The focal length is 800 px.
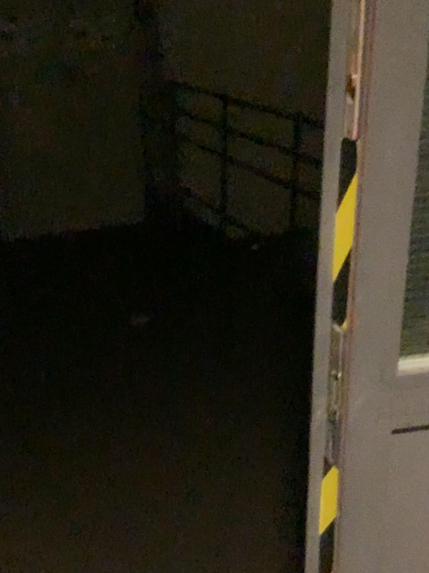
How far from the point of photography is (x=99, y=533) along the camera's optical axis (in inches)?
93.2

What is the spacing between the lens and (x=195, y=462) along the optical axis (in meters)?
2.72

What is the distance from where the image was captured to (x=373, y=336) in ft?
3.21

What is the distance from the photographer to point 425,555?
3.75 ft

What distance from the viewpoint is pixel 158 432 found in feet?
9.53

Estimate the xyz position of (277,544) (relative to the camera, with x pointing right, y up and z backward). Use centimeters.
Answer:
(18, -76, -236)

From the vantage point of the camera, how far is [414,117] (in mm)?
903

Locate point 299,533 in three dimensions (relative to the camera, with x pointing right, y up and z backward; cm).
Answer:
(12, -35, -114)

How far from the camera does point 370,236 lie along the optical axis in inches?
36.8

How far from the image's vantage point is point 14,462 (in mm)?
2731

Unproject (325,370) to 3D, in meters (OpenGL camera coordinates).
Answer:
(0.14, -0.11, -1.03)

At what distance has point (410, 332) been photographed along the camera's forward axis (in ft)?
3.39
